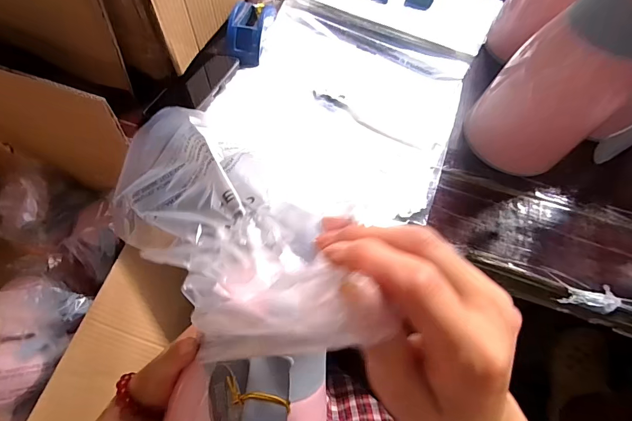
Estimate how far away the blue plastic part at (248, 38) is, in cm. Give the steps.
Edges: (262, 3), (240, 66)
Physical span ≈ 11.1 cm
Apparent span = √((262 − 240)² + (66 − 3)²) = 67 px
Focal length ≈ 370 px
Distance from the camera = focal length × physical span / apparent span = 370 × 11.1 / 67 = 61.3 cm
